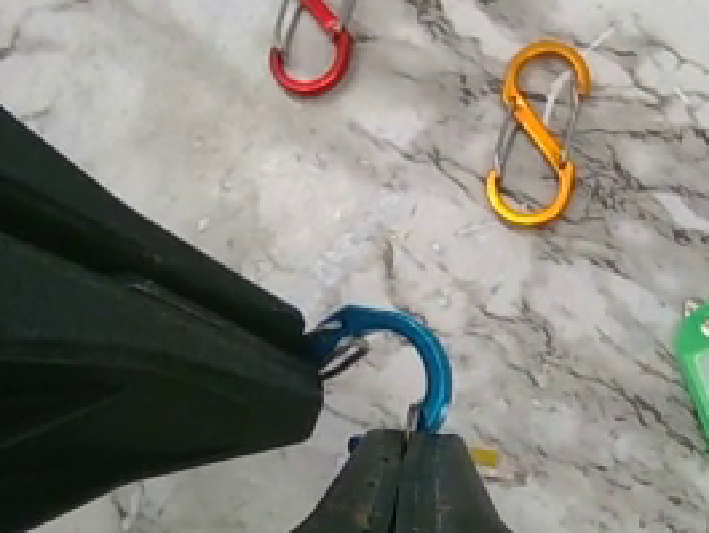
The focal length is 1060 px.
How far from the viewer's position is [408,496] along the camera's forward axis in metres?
0.114

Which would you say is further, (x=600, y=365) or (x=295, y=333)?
(x=600, y=365)

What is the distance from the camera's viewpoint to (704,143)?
27.0 cm

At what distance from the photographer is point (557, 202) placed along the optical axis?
267 mm

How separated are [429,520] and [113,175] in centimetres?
21.7

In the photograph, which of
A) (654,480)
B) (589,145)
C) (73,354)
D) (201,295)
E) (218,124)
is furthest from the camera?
(218,124)

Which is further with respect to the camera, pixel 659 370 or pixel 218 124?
pixel 218 124

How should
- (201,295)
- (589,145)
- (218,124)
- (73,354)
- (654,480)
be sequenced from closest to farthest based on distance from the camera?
(73,354)
(201,295)
(654,480)
(589,145)
(218,124)

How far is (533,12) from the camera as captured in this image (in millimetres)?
289

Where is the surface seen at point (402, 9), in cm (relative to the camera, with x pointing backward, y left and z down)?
(-29.7, -1.4, -7.1)

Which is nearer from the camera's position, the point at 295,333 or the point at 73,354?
the point at 73,354

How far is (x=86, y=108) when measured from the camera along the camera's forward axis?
310 millimetres

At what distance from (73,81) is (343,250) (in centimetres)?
9.6

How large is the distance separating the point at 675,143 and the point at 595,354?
60mm

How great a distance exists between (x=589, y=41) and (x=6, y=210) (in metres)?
0.202

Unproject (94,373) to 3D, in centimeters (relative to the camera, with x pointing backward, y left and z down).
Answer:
(-12.8, 3.0, 1.3)

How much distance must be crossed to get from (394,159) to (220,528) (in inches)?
4.21

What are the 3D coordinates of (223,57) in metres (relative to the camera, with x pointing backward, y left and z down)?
(-0.305, 0.036, -0.058)

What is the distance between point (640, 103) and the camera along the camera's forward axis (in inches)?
10.85

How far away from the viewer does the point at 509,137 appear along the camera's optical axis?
278mm

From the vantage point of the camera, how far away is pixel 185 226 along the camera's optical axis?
0.965 feet

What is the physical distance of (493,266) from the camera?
0.273 metres

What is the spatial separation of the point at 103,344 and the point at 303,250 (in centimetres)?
16.9
